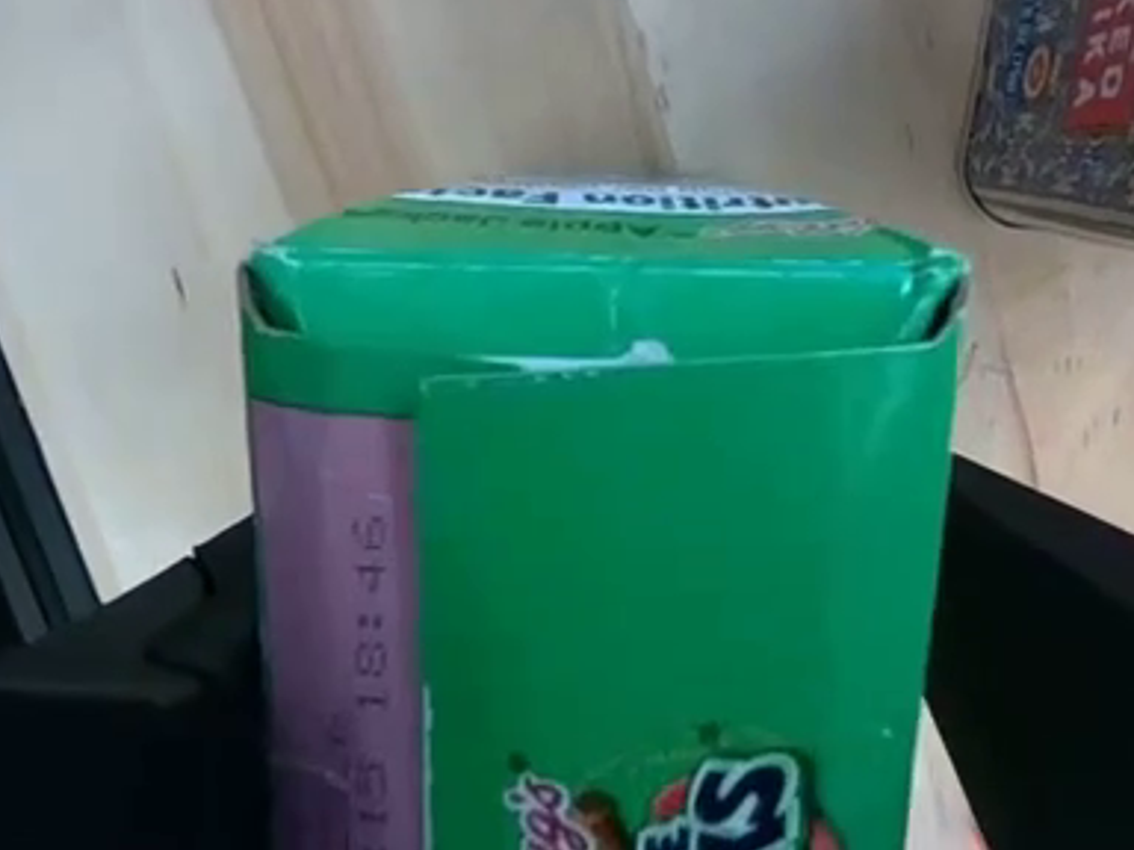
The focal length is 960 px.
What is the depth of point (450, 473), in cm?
5.9
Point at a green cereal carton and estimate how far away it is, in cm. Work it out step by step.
Position in the image: (609, 535)
Endpoints: (255, 519), (943, 519)
Apparent size = 943 - 255 = 688 px
Real size ≈ 4.5 cm
Depth = focal length · real size / apparent size = 960 · 4.5 / 688 = 6.3 cm
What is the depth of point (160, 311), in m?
0.187
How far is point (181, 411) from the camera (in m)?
0.190
